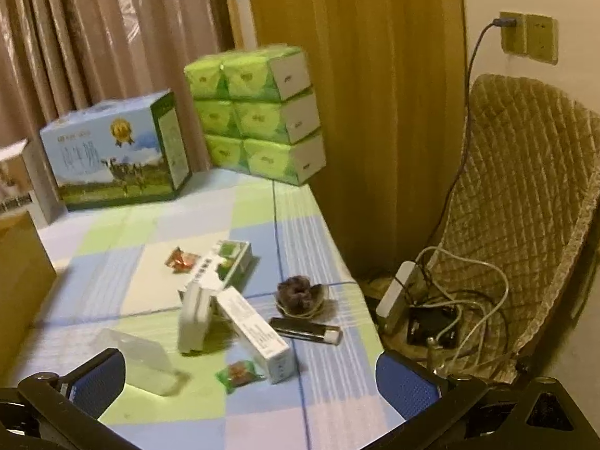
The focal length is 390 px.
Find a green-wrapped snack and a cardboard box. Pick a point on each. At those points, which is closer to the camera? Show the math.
Green-wrapped snack: pixel (241, 372), depth ≈ 38.5 cm
Cardboard box: pixel (111, 152), depth ≈ 72.2 cm
Depths: 38.5 < 72.2
Closer: green-wrapped snack
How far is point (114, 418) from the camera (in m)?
0.37
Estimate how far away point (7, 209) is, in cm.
73.5
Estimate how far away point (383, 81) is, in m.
0.78
